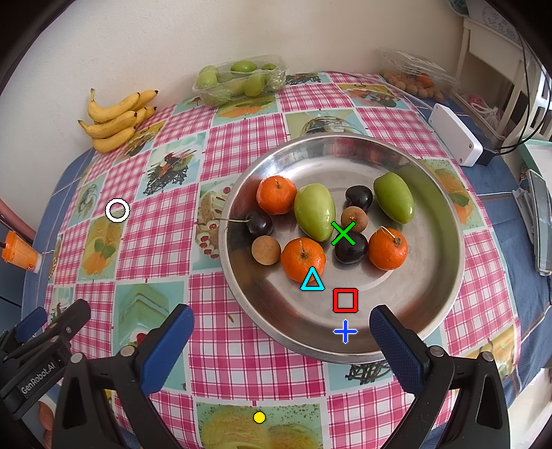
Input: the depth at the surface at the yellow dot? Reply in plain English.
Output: Depth: 137 millimetres.
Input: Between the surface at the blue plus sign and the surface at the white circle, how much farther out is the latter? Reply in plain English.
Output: About 106 millimetres.
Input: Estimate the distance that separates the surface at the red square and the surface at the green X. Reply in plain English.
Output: Close to 59 millimetres.
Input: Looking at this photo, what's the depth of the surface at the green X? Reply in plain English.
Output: It's roughly 179 millimetres from the lens.
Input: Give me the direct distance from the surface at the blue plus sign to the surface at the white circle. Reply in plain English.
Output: I'd say 360 millimetres.
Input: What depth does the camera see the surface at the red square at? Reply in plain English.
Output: I'd say 175 millimetres.
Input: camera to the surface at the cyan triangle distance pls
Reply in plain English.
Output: About 169 millimetres.
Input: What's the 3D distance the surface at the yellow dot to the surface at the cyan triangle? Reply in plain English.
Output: Roughly 133 millimetres.
